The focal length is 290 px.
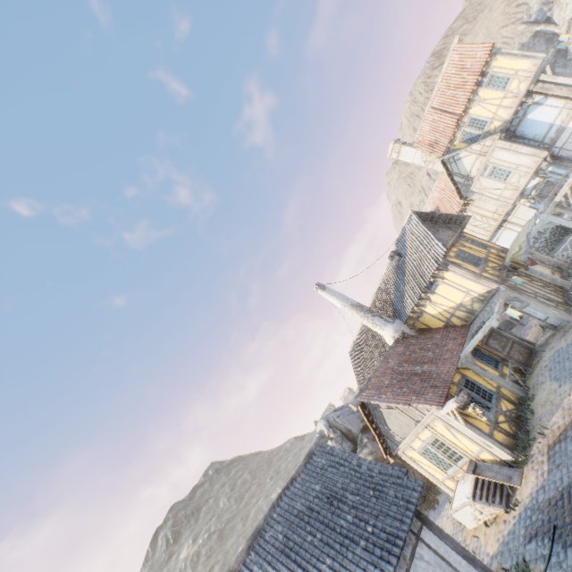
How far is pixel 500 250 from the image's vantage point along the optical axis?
17.5 metres

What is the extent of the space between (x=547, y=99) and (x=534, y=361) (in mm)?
16922

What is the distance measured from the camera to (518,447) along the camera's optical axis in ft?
34.3

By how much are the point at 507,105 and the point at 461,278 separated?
13625 mm

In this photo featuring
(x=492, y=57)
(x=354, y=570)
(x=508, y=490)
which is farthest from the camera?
(x=492, y=57)

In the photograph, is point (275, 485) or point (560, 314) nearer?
point (560, 314)

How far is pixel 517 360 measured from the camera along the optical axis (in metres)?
14.1

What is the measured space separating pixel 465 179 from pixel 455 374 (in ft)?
53.6

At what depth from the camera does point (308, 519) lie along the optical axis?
330 inches

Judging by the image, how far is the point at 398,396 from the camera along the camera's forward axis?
12.6 meters

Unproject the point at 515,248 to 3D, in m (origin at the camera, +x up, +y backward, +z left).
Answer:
(2.03, -15.28, -12.25)

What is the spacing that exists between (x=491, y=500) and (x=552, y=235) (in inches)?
811

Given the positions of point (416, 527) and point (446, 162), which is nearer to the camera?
point (416, 527)

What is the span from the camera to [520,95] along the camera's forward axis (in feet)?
60.8

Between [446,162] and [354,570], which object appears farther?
[446,162]

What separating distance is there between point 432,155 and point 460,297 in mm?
15062

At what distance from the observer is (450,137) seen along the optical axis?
69.9ft

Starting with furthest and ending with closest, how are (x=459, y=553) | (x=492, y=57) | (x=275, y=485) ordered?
(x=275, y=485), (x=492, y=57), (x=459, y=553)

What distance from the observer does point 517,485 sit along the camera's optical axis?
31.4 feet

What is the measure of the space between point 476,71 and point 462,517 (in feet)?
83.3

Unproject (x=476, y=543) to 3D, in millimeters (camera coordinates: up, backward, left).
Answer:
(-8966, -9945, -6635)

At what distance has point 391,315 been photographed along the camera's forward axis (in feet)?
62.2

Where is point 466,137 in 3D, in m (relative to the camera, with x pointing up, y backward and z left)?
(10.97, -21.08, -13.34)
